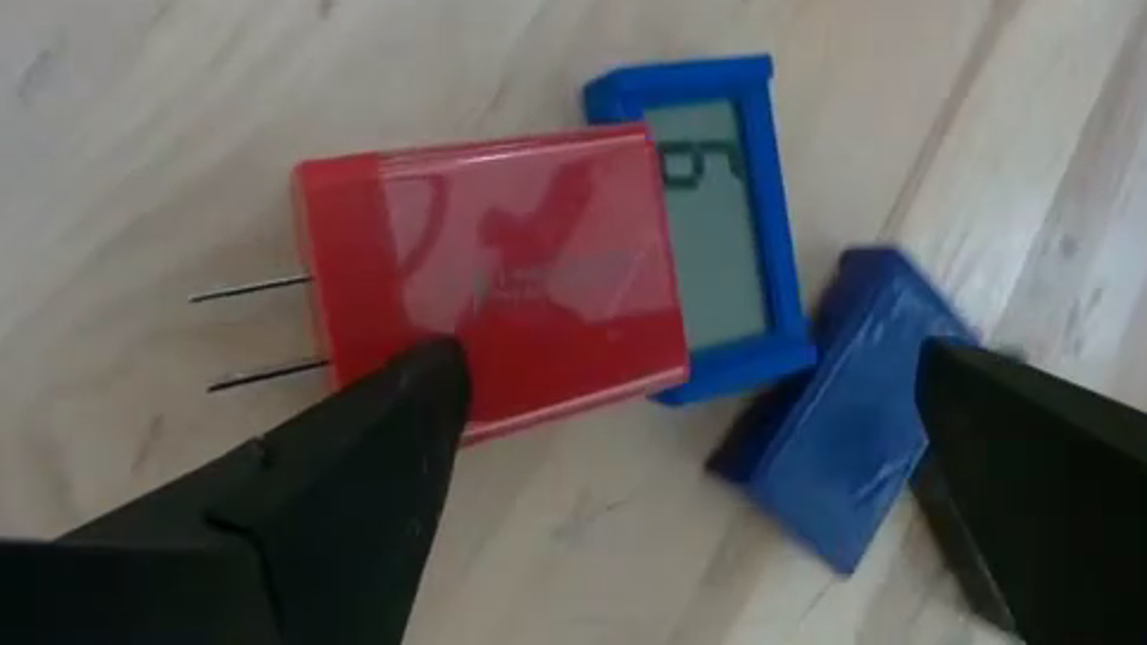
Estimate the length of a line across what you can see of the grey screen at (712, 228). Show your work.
Physical size ≈ 4.4 cm
Edges: (689, 105), (733, 339)
Apparent size = √((733 - 689)² + (339 - 105)²) = 238 px
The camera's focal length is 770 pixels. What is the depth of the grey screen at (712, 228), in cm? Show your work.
Depth = focal length · physical size / apparent size = 770 · 4.4 / 238 = 14.2 cm
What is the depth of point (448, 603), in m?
0.13
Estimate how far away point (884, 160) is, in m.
0.16
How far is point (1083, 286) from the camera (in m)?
0.18
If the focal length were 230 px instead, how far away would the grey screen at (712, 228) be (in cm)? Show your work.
Depth = focal length · physical size / apparent size = 230 · 4.4 / 238 = 4.3 cm
